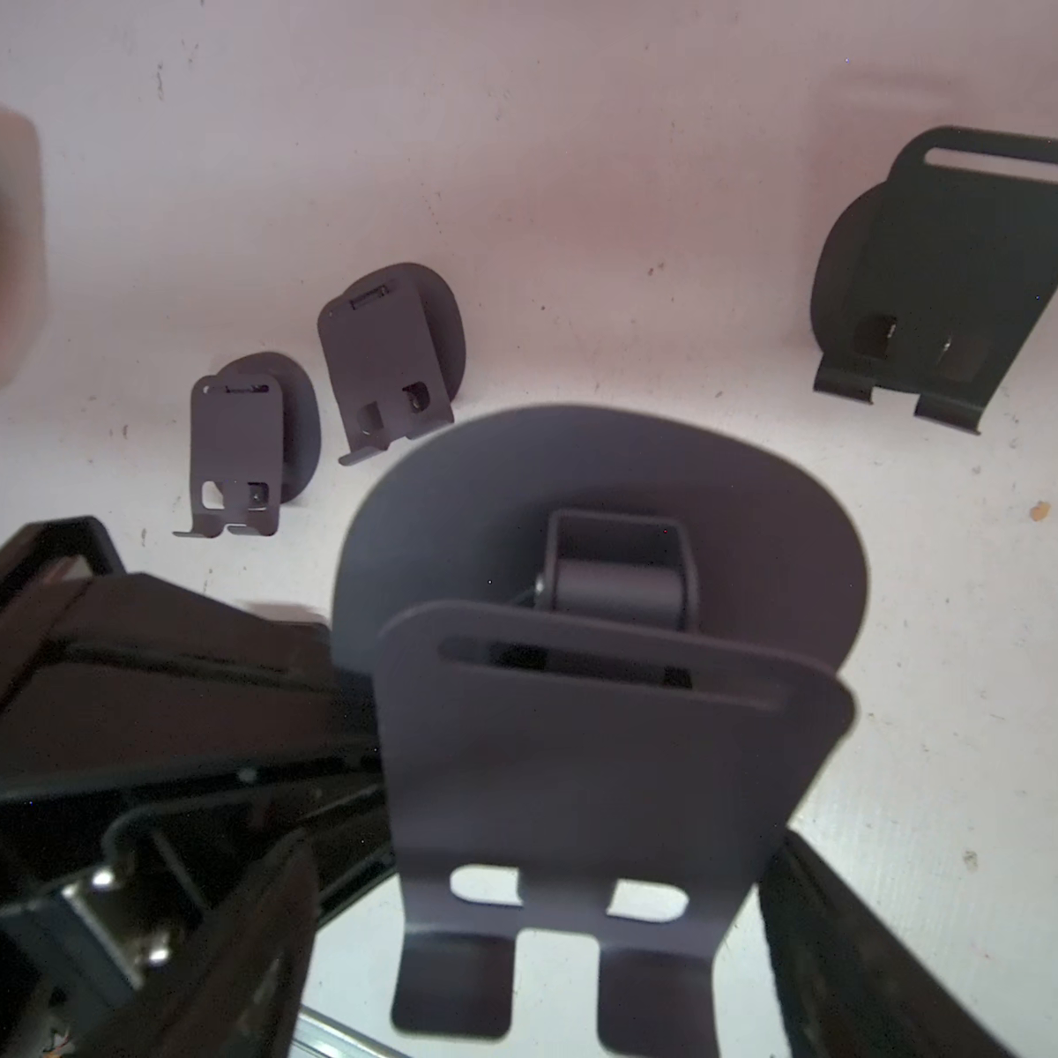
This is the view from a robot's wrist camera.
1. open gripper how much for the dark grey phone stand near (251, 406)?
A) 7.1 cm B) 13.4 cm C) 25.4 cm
A
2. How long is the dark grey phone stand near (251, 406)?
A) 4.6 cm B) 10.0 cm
B
